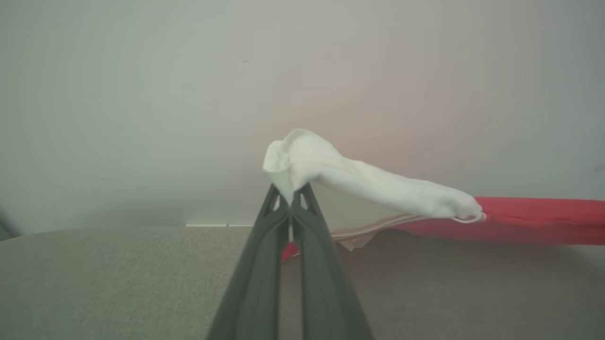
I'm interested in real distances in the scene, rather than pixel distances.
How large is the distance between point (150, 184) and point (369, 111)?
416mm

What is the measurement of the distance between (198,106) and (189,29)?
0.113 m

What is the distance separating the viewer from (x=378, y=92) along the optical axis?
366 millimetres

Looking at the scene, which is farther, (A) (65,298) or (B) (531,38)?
(B) (531,38)

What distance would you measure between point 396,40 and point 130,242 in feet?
1.405

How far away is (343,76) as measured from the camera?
1.156ft

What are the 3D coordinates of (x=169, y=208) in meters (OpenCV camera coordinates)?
(-0.251, 0.090, 0.438)

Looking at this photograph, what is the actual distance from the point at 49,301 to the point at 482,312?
0.412 metres

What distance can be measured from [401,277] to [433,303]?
1.47 inches

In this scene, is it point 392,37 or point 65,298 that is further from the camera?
point 392,37

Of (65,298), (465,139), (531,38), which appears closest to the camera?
(65,298)

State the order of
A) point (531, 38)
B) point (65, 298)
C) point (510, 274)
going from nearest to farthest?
point (65, 298), point (510, 274), point (531, 38)

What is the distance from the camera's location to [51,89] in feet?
1.197

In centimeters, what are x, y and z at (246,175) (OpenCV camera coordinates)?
(-10.5, 2.8, 44.5)

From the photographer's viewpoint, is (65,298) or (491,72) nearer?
(65,298)

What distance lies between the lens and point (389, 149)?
41.9cm

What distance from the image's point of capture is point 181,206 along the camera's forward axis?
1.446 ft

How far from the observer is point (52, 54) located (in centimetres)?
33.5

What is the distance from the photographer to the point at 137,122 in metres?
0.397

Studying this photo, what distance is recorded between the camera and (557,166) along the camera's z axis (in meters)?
0.440

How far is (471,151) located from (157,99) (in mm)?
552

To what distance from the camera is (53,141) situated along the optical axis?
15.87 inches

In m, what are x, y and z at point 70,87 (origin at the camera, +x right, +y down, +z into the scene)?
(-0.377, -0.118, 0.364)
